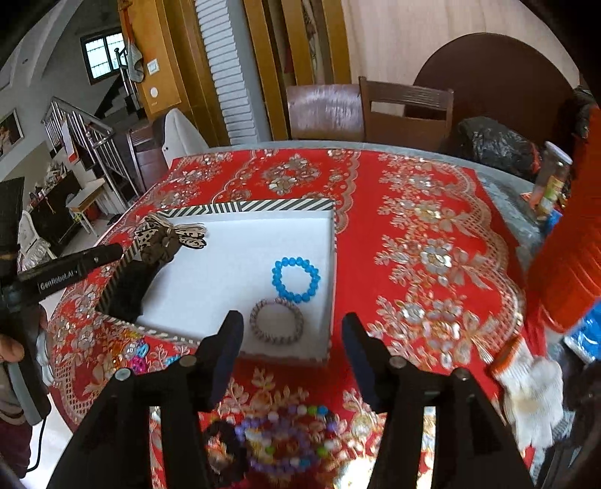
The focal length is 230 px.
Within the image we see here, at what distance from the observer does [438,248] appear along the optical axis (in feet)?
0.902

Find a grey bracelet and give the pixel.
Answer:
[276,321]

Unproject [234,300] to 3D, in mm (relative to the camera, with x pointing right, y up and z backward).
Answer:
(-67, -52, -269)

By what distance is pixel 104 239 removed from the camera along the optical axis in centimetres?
44.1

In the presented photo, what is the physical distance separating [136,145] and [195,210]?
1044mm

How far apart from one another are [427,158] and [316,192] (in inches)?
11.83

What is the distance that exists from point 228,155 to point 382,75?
0.843 meters

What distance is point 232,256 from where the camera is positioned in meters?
0.319

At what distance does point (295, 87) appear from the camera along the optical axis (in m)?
0.826

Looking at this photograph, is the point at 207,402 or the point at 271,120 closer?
the point at 207,402

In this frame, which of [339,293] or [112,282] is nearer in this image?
[339,293]

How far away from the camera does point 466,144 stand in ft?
1.718

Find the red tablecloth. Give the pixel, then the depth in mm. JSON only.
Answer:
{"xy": [413, 233], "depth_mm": 301}

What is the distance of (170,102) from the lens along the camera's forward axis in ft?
3.087

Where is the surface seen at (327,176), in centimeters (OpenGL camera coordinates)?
(7.5, 16.4, -44.0)

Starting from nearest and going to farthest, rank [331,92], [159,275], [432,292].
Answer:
[432,292] → [159,275] → [331,92]

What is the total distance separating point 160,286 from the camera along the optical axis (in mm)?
302

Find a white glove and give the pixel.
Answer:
(530,388)

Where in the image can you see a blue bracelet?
(297,279)

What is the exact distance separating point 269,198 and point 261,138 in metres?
0.942

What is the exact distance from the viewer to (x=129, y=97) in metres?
2.283
